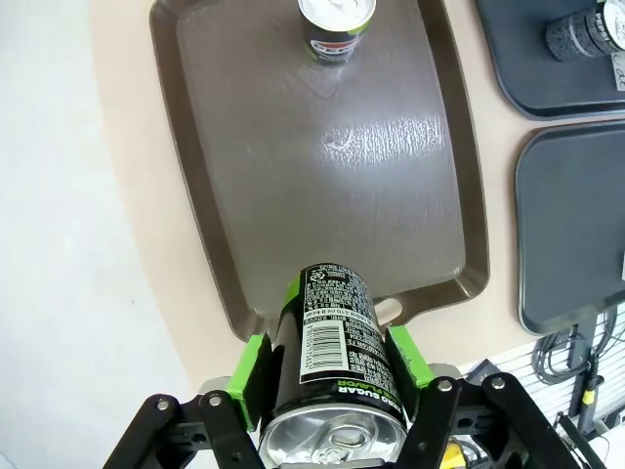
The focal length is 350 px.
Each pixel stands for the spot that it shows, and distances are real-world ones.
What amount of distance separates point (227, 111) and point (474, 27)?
274 mm

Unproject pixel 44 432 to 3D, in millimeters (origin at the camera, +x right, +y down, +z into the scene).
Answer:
(-558, 363, 488)

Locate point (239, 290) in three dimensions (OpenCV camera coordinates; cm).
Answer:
(-8.8, 4.2, 37.9)

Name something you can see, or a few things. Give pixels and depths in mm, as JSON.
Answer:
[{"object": "held drink can", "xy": [337, 327], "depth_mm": 131}]

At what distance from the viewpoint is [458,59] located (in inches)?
11.21

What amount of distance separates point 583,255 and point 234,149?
0.450m

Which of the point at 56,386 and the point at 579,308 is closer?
the point at 579,308

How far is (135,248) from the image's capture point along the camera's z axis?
0.366 metres

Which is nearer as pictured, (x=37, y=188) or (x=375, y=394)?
(x=375, y=394)

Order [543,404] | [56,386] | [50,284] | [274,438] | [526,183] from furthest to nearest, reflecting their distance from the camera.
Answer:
[543,404] > [56,386] > [50,284] > [526,183] > [274,438]

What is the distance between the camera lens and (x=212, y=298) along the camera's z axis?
1.270 ft

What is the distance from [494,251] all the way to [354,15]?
0.299 metres

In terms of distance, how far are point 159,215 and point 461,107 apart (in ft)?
1.089

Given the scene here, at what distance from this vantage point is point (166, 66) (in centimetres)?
28.7

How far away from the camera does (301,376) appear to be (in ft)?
0.355

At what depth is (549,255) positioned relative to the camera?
0.377 meters

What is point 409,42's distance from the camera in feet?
0.983

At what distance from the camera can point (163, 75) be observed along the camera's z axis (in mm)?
286
